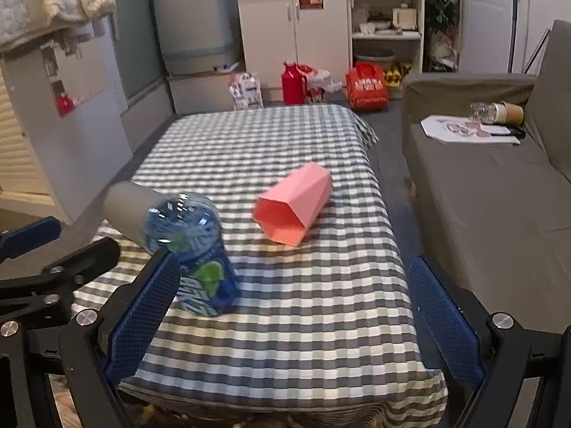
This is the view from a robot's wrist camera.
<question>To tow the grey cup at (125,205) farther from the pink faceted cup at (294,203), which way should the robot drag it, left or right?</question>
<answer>left</answer>
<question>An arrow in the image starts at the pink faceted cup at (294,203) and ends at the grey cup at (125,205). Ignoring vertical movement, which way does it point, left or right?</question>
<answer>left</answer>
